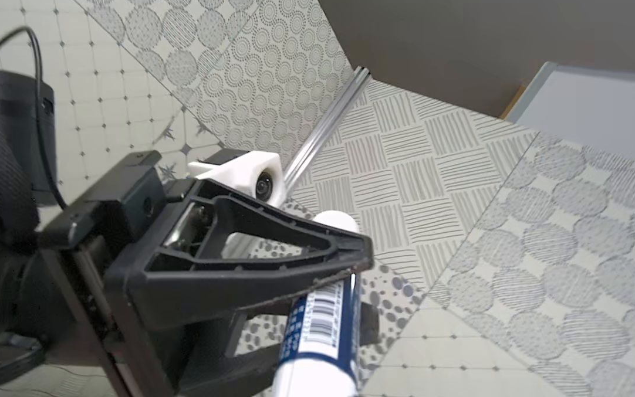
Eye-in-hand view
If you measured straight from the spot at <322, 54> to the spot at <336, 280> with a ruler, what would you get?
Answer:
around 800mm
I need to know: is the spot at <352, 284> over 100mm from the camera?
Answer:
yes
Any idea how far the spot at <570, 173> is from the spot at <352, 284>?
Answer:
around 662mm
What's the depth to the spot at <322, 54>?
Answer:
around 866mm
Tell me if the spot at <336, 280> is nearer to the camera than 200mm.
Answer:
yes
